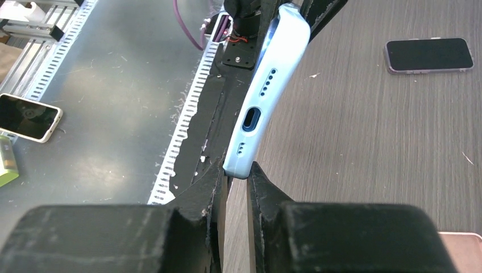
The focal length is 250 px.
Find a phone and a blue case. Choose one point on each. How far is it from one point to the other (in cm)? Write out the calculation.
Phone: at (30, 118), depth ~ 51.8 cm
Blue case: at (286, 39), depth ~ 8.1 cm
Offset in the image plane ~ 46.6 cm
Depth offset = 51.8 - 8.1 = 43.7 cm
Total distance = sqrt(offset in the image plane**2 + depth offset**2) = sqrt(46.6**2 + 43.7**2) = 63.9 cm
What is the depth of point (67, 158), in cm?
48.8
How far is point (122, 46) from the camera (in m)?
0.57
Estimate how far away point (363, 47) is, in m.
0.50
